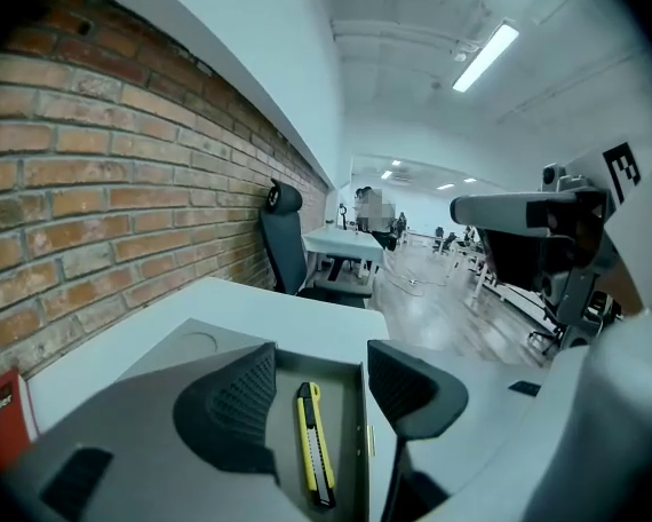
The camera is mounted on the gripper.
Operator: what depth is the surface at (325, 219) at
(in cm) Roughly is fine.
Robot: 284 cm
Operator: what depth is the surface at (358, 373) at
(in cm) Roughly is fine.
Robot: 24 cm
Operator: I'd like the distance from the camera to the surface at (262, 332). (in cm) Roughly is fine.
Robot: 34 cm
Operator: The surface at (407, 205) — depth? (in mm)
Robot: 4466 mm
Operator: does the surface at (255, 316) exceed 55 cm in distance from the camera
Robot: no
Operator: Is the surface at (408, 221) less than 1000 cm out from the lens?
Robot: yes
